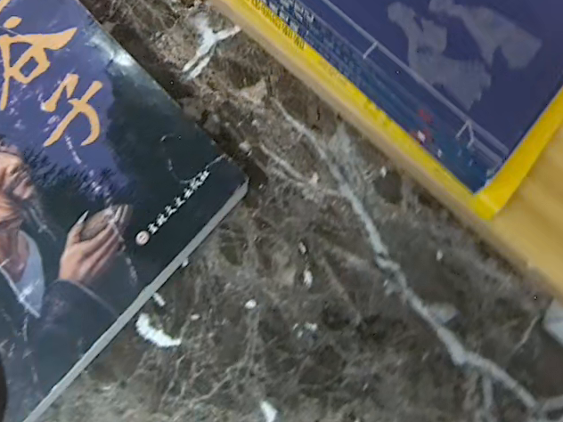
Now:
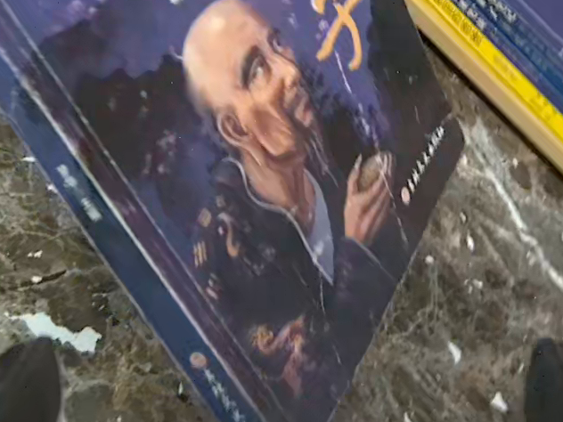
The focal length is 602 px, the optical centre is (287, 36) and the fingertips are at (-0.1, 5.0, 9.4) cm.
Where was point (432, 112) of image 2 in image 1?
[192, 160]
